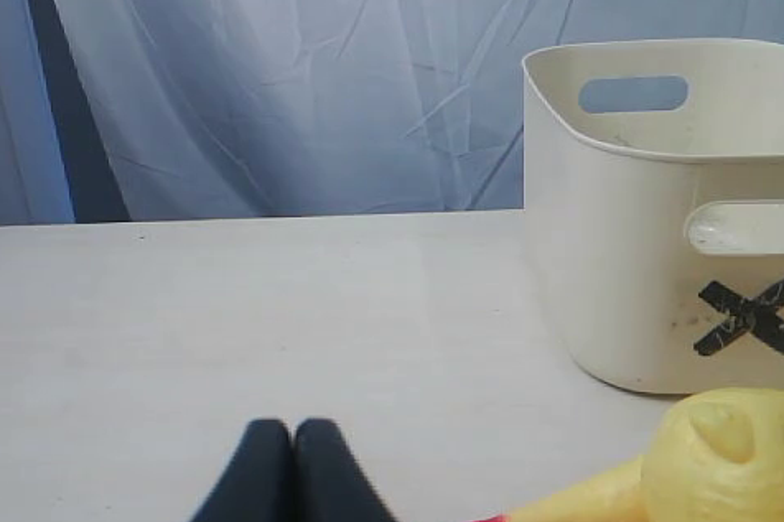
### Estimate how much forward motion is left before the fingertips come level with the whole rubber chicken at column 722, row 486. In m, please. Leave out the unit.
0.157

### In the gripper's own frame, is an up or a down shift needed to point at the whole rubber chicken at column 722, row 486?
down

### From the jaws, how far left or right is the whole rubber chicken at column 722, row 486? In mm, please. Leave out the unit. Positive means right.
161

